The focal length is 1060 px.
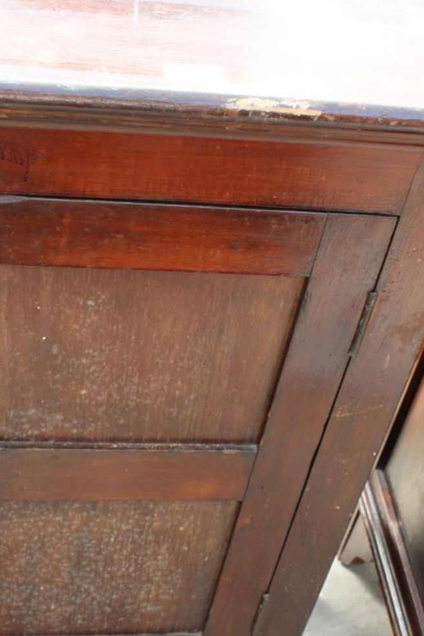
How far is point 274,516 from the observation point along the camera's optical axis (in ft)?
4.19

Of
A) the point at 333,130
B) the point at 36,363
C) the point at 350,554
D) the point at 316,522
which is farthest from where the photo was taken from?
the point at 350,554

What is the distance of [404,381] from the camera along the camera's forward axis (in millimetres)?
1147

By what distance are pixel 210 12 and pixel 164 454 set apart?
47cm

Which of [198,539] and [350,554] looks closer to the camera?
[198,539]

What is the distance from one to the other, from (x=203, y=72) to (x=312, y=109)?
0.31 ft

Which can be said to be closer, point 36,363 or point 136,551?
point 36,363

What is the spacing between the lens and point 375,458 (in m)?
1.25

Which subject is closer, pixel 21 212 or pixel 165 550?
pixel 21 212

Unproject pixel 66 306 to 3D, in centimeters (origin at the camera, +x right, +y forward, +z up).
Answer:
(-14, 103, 1)

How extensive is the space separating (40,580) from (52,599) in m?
0.04

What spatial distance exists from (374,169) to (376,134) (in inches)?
2.6

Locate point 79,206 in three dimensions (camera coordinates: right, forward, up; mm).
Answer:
(-117, 942, 98)

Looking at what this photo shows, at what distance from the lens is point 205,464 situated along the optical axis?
1.19 metres

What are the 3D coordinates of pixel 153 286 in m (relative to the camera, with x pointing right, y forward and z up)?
(-0.06, 1.03, 0.03)

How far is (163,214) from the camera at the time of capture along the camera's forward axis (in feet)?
3.16

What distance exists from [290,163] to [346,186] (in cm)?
6

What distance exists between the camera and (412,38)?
101 centimetres

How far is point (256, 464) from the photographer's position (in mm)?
1205

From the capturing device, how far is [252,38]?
3.14 ft

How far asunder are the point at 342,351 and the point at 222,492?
24 centimetres

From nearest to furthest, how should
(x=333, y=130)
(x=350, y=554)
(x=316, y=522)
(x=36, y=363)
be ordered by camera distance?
(x=333, y=130) → (x=36, y=363) → (x=316, y=522) → (x=350, y=554)

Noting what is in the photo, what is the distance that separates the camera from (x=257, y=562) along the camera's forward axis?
1.33 metres
